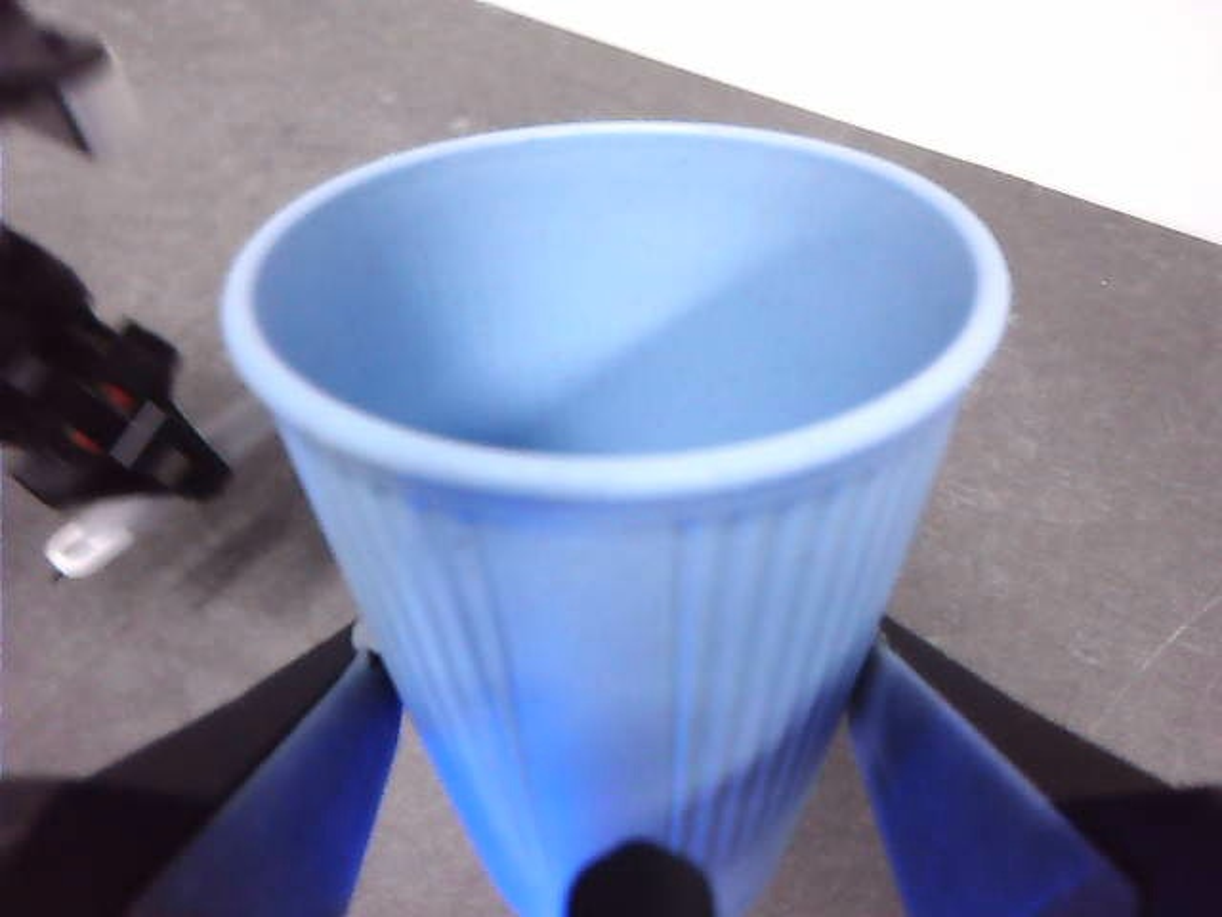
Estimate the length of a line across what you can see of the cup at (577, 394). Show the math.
Real size: about 8.5 cm
Opposite edges: (428, 751), (691, 124)
Size in the image = sqrt((691 - 428)^2 + (751 - 124)^2) = 680 px
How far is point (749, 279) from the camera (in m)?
0.12
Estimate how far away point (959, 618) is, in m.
0.42
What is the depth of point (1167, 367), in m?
0.57
